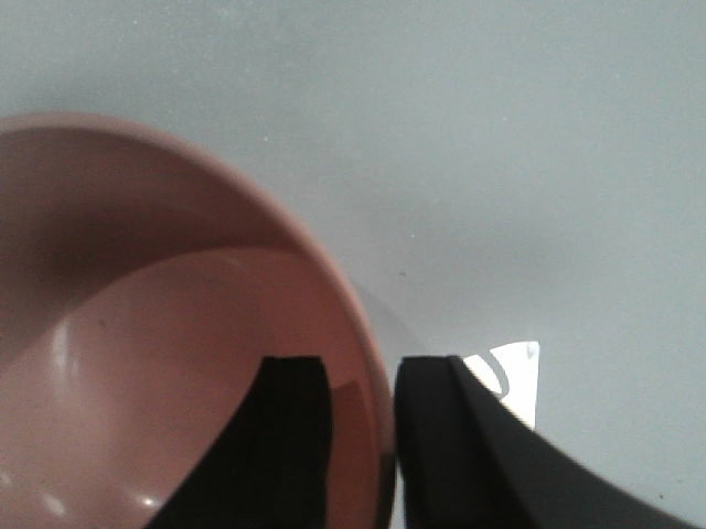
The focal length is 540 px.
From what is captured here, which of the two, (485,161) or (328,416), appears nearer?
(328,416)

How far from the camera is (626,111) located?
16.8 centimetres

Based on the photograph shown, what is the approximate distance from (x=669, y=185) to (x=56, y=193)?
174 mm

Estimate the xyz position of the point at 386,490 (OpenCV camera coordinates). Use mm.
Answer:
(8, 50, 114)

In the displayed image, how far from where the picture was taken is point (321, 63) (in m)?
0.172

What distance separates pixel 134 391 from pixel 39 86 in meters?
0.102

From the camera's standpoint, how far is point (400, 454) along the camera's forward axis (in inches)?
3.78

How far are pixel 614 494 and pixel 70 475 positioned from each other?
151 millimetres

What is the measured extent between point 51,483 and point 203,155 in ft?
0.348

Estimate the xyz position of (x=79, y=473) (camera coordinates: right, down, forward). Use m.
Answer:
(-0.079, 0.065, 0.161)

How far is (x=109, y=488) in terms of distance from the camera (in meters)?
0.163

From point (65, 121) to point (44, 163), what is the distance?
0.051 metres

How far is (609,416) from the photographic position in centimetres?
17.4

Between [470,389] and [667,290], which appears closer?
[470,389]

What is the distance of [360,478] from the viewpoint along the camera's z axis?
0.411 feet

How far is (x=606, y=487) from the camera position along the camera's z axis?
0.070 metres

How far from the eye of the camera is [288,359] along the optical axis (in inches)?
4.29

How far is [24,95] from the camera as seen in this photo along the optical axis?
0.177 m

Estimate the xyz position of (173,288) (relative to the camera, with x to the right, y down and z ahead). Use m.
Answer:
(-0.053, 0.011, 0.165)

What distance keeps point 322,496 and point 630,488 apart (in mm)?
144

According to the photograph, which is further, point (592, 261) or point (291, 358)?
point (592, 261)
